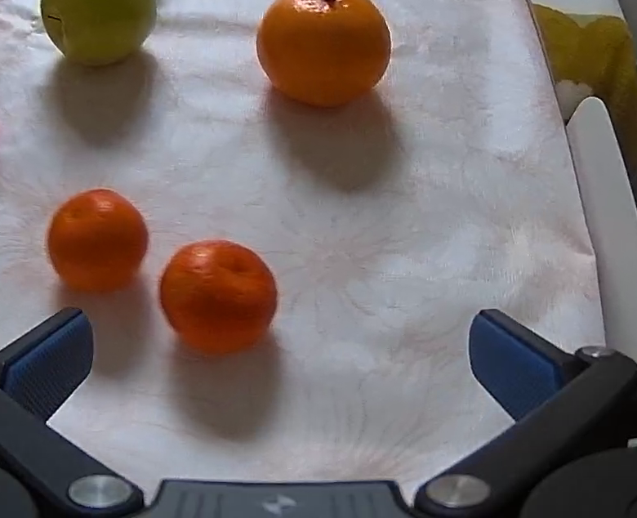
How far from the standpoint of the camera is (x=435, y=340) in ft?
0.70

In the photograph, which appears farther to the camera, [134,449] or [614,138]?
[614,138]

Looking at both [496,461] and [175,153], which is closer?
[496,461]

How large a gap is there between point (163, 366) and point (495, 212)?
146mm

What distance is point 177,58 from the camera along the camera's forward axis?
0.912 feet

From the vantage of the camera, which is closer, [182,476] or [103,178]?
[182,476]

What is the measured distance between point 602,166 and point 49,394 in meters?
0.23

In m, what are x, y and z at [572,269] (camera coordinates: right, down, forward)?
(0.102, 0.006, 0.230)

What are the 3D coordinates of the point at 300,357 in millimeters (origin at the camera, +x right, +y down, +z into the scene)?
(-6, 34, 208)

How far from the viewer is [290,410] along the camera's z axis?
0.646ft

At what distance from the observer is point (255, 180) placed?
9.70 inches

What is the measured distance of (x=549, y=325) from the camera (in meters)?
0.21

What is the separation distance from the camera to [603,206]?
23.6 centimetres

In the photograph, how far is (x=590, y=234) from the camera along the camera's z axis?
0.24 meters

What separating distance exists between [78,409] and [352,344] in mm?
95

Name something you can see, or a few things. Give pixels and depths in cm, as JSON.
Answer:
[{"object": "white cloth-covered table", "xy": [352, 175], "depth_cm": 25.5}, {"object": "small dimpled mandarin", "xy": [219, 293], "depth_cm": 18.7}]

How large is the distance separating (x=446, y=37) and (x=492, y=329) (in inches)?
9.18

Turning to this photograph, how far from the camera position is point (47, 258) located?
0.21 metres
